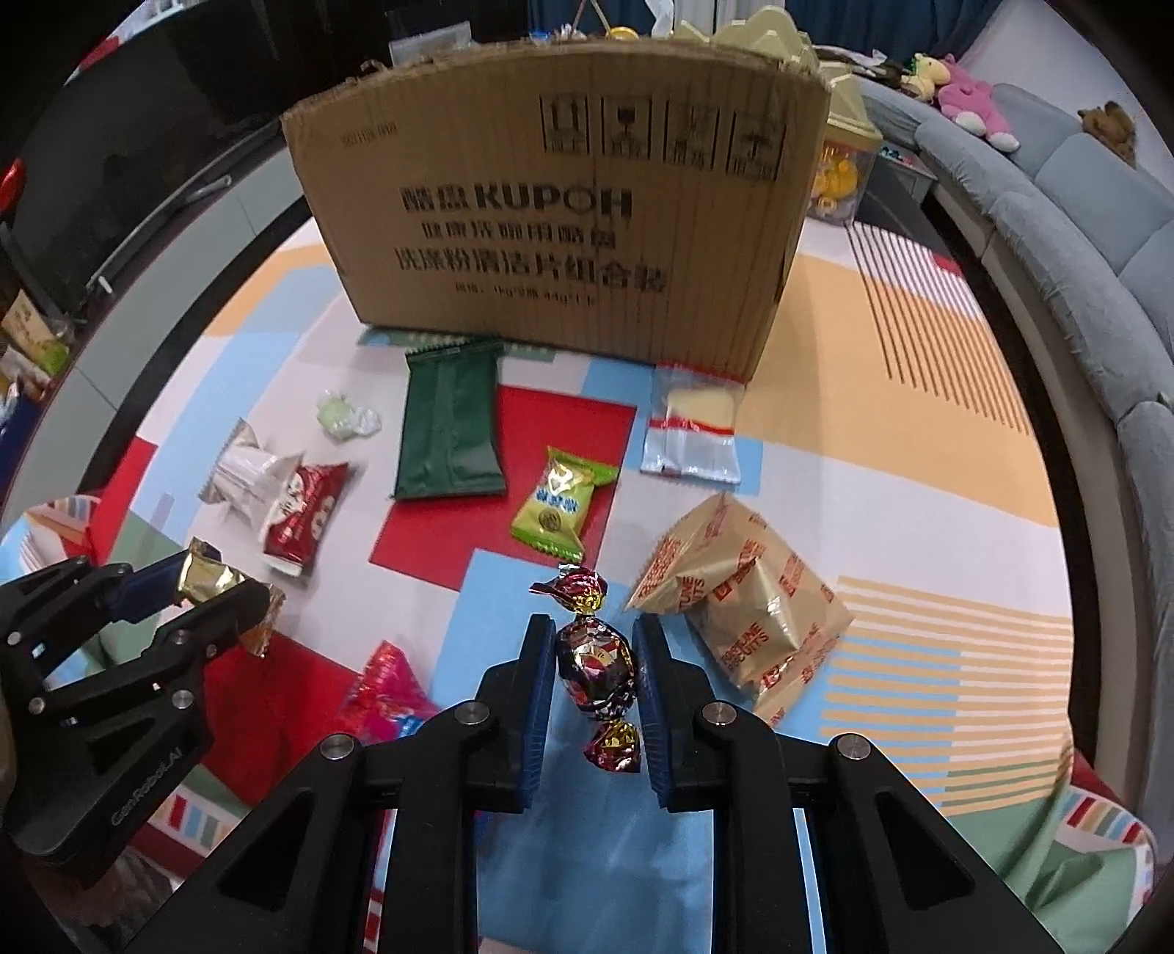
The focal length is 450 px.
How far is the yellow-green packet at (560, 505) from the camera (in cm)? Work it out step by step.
True size ≈ 4.3 cm
Edge pixels: (542, 553), (580, 458)
Size in pixels = √((580 − 542)² + (553 − 458)²) = 102 px
Distance = focal length × true size ÷ size in pixels = 450 × 4.3 ÷ 102 = 19.0 cm
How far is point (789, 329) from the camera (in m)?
0.239
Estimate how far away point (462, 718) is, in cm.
7.2
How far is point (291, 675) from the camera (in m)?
0.160
